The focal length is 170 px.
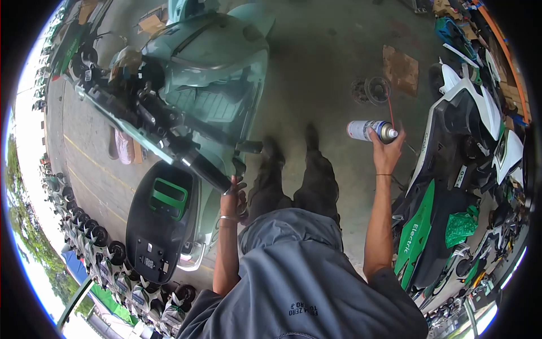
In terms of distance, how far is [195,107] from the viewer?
0.673 meters

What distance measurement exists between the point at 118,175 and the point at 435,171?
3.316 metres

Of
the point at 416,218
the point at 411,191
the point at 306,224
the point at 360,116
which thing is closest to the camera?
the point at 306,224

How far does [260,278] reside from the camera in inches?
10.85

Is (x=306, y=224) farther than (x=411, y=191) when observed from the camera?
No

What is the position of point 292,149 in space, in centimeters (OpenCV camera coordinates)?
(15.3, -14.1, 129.4)

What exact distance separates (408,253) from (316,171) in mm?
818

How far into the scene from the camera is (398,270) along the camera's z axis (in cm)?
76.2

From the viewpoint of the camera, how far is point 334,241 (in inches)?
17.91

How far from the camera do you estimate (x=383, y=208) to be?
1.177ft

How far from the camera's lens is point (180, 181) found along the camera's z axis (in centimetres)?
62.6

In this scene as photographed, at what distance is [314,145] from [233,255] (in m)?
1.007

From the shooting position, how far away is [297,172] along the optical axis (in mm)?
1394

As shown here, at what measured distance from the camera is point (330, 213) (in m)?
0.519

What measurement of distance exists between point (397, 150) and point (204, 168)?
1.458ft

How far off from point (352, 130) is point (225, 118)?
1.541 ft

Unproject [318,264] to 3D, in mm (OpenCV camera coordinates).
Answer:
(91, 187, 292)

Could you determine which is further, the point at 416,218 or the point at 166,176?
the point at 416,218

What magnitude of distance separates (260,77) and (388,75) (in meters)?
1.057

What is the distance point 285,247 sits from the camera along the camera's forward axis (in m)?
0.359

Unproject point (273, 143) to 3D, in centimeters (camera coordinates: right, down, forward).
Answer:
(1.1, -18.4, 129.0)

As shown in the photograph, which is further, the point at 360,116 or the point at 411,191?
the point at 360,116

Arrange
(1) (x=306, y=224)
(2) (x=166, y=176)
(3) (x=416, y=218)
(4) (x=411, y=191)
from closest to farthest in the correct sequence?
1. (1) (x=306, y=224)
2. (2) (x=166, y=176)
3. (3) (x=416, y=218)
4. (4) (x=411, y=191)
